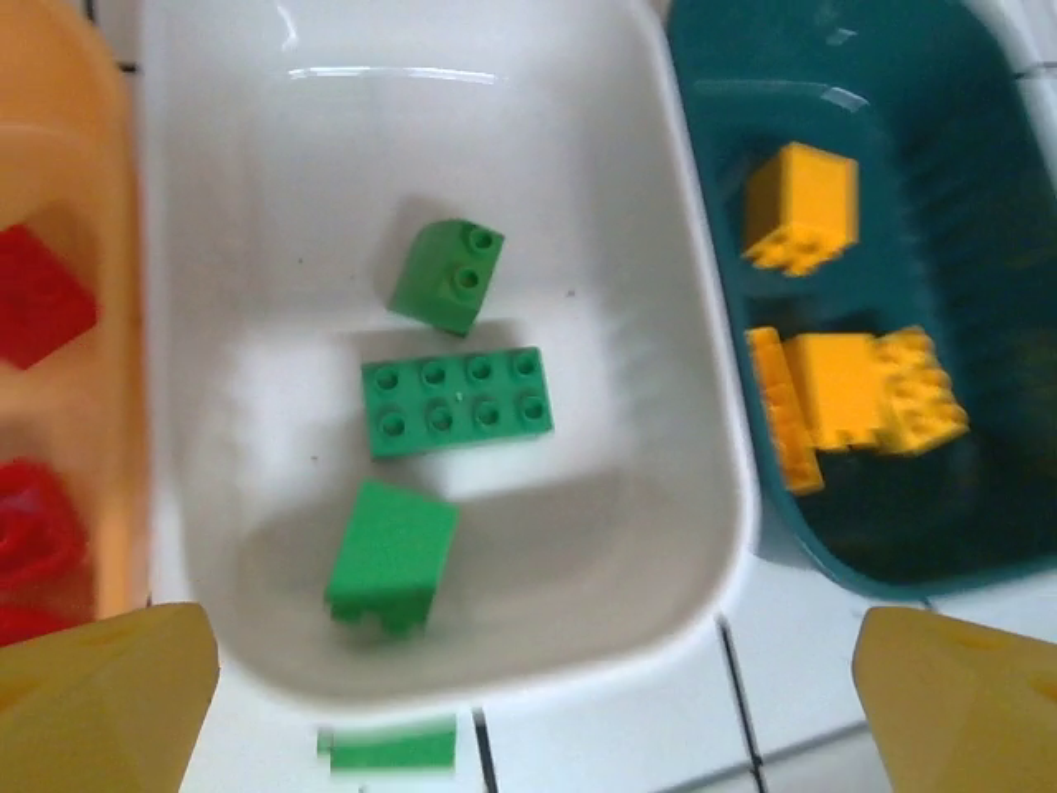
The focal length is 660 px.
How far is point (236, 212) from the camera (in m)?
0.23
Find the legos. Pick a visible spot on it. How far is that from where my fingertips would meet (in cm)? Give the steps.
Where the fingertips would meet: pixel (535, 638), depth ≈ 9.4 cm
Legos: pixel (456, 397), depth ≈ 22.3 cm
Ahead = object depth − fingertip depth = 22.3 − 9.4 = 12.9 cm
Right of the fingertips ≈ -2.5 cm
Down from the fingertips ≈ -3.5 cm
Total distance = √(ahead² + right² + down²) = √(12.9² + (-2.5)² + (-3.5)²) = 13.6 cm
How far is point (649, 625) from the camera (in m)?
0.19
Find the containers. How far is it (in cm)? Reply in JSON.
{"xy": [578, 199], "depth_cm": 27.2}
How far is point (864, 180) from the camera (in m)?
0.32
